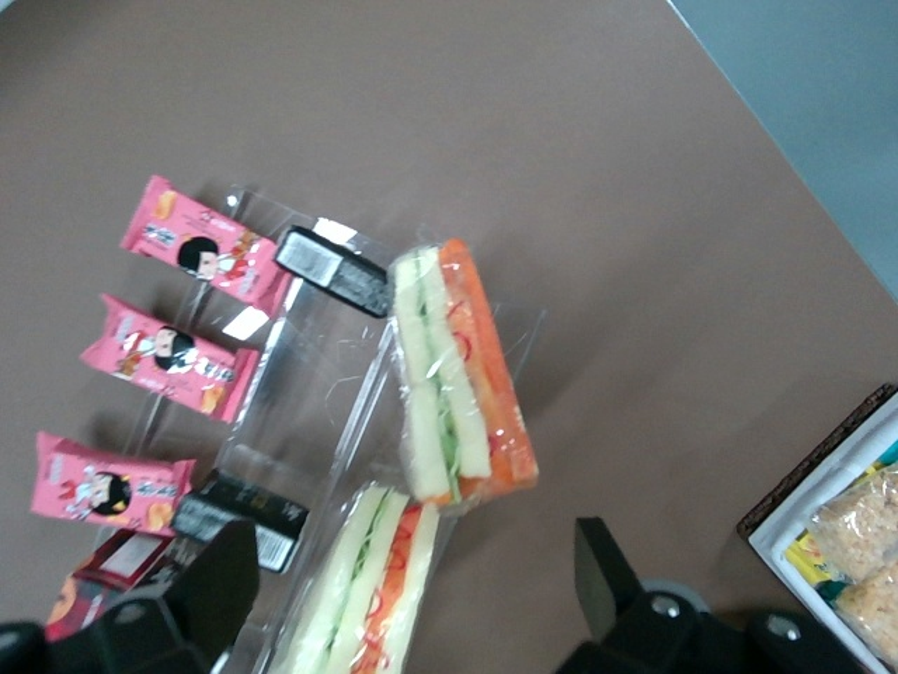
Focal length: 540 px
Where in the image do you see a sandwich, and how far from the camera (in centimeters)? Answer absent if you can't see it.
(359, 604), 27 centimeters
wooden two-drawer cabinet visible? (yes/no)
no
